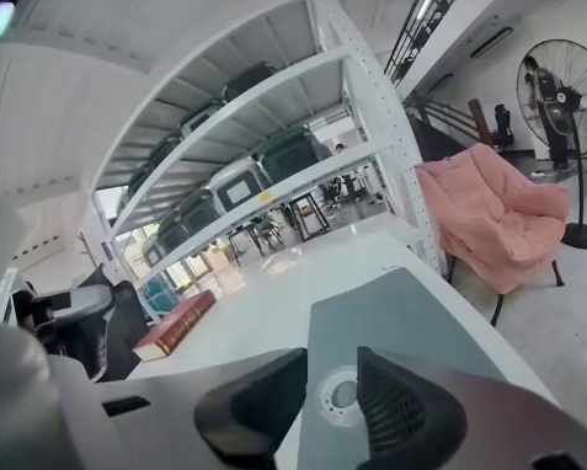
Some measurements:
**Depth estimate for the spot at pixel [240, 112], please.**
Around 0.870 m.

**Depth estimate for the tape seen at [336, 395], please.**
Around 0.124 m.

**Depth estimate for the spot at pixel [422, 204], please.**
Around 0.687 m.

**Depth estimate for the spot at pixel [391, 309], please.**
Around 0.186 m.

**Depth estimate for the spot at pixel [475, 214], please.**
Around 0.626 m.

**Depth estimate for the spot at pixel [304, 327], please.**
Around 0.262 m.

